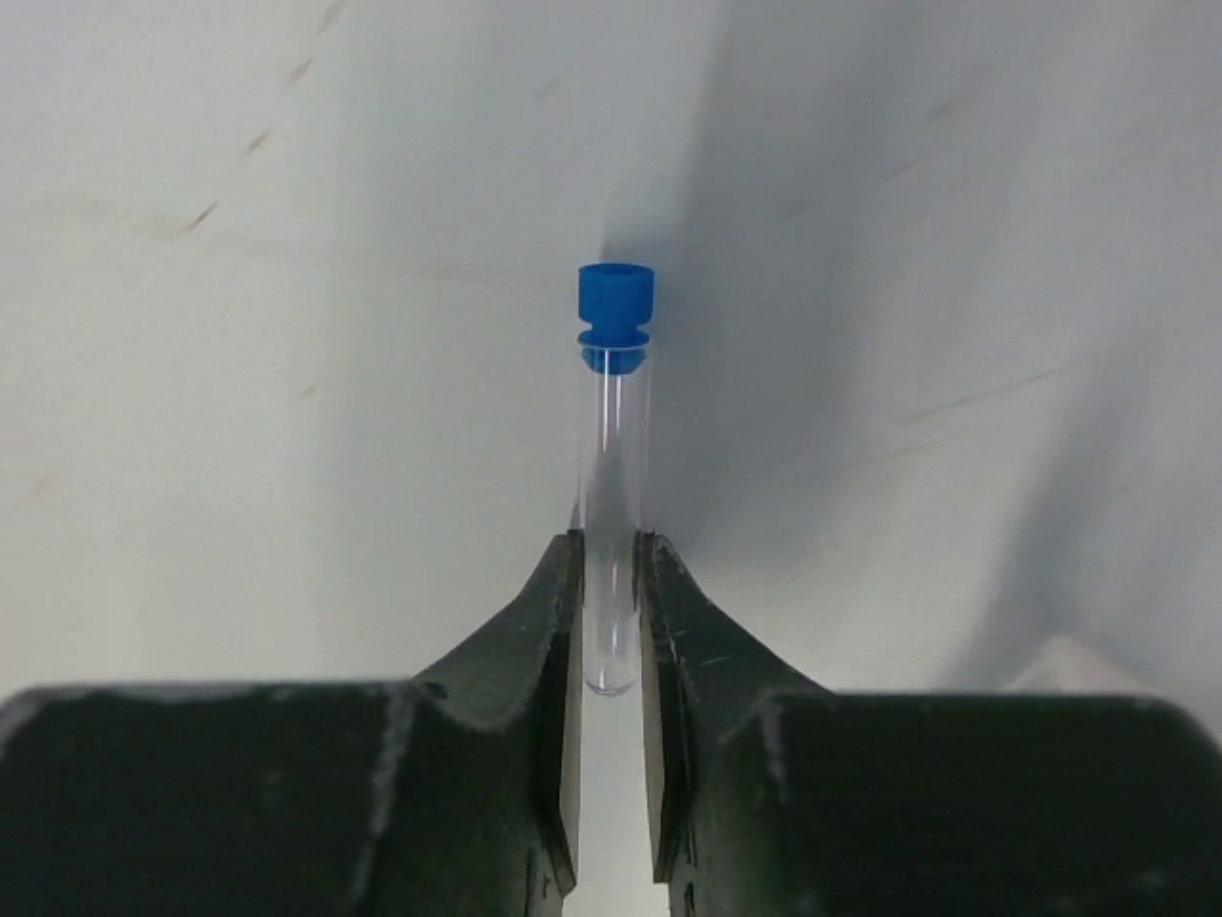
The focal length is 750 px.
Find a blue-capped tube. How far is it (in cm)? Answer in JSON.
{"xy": [613, 291], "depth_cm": 12.4}
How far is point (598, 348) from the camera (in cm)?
13.0
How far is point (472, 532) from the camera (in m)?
0.16
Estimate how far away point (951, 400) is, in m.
0.13
